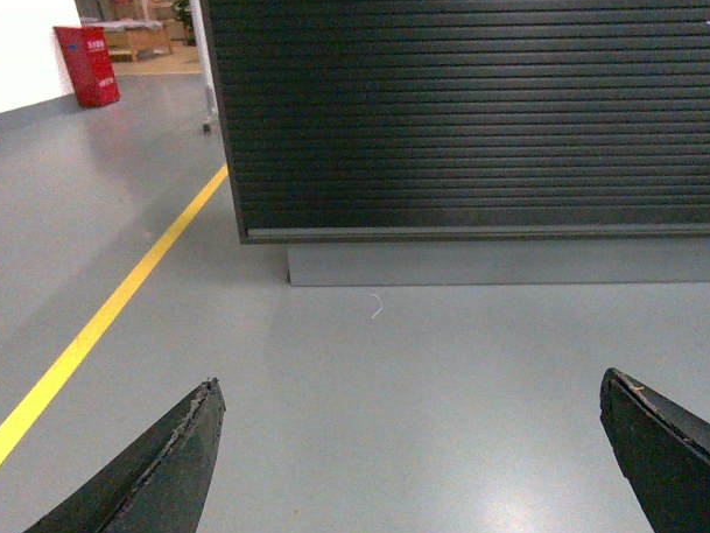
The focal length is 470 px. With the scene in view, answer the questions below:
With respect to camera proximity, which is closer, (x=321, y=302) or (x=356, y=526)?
(x=356, y=526)

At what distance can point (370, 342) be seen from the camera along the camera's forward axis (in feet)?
3.279

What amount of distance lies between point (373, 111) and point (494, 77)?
239mm

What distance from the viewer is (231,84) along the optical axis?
920mm

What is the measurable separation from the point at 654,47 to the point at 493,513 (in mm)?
867

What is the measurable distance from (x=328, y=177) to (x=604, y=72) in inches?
22.57

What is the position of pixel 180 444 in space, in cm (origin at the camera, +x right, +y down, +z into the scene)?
(-3.0, 3.1, 8.0)

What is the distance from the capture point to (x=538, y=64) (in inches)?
34.44

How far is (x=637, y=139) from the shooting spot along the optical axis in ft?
3.054

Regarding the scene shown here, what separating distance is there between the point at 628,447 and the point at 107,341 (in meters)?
1.123

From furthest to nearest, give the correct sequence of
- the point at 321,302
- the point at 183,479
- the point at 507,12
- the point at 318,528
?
the point at 321,302, the point at 507,12, the point at 318,528, the point at 183,479

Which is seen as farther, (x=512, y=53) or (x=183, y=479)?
(x=512, y=53)

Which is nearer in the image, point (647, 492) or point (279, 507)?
point (647, 492)

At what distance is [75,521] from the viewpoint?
64mm

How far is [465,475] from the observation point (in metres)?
0.709

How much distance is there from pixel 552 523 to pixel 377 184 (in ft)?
2.264

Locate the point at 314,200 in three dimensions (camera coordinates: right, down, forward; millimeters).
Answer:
(-88, -145, 1026)

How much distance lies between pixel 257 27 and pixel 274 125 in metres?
0.177

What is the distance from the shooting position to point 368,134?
95.1 centimetres

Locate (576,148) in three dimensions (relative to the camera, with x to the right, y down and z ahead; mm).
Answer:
(453, -242, 945)

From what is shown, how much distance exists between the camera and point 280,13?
2.801ft

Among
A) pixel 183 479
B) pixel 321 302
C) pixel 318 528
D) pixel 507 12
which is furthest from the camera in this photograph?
pixel 321 302

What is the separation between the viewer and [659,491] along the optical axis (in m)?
0.080
